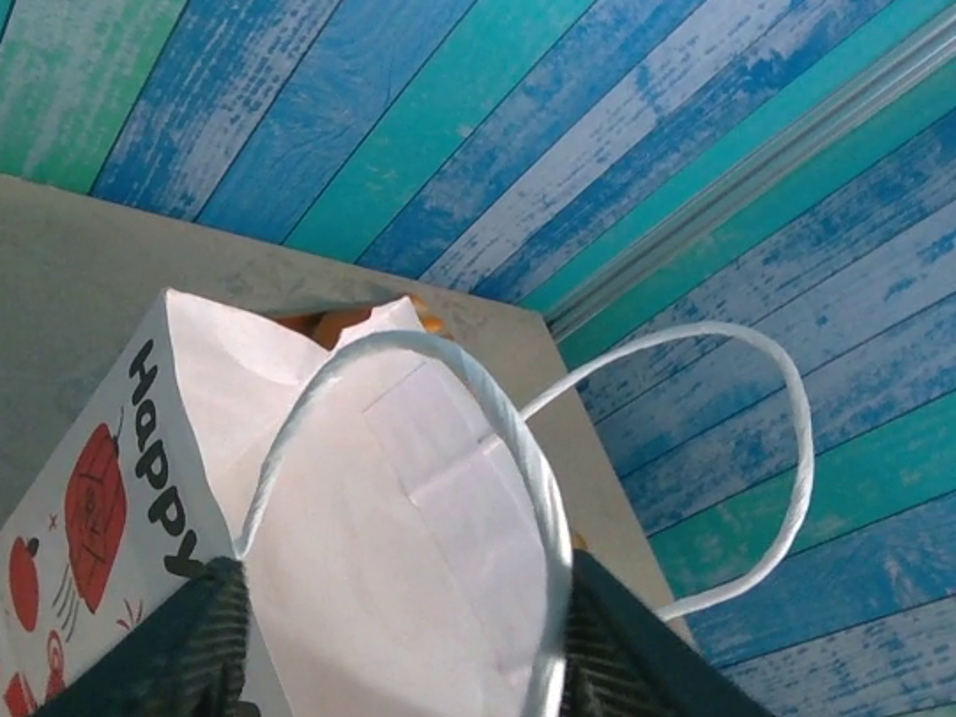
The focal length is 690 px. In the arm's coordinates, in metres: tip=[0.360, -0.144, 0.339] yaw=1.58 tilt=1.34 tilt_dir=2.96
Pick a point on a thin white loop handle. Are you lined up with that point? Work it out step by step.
Thin white loop handle: pixel (518, 437)
Going straight down, the gripper lands: below the image
Error right in the image ≈ 0.004 m
Error up in the image ≈ 0.014 m
Image right, in the arm's axes = (cos(yaw), sin(yaw)) = (cos(1.58), sin(1.58)) = (-0.009, 1.000)
Image up, in the arm's axes = (-sin(yaw), cos(yaw)) = (-1.000, -0.009)
Move = error right · image right + error up · image up = 0.004 · (-0.009, 1.000) + 0.014 · (-1.000, -0.009) = (-0.014, 0.004) m
New position = tip + move = (0.360, -0.144) + (-0.014, 0.004) = (0.346, -0.140) m
Length of the move = √((-0.014)² + 0.004²) = 0.015 m
Lined up (within 0.02 m)? 0.015 < 0.02, so yes
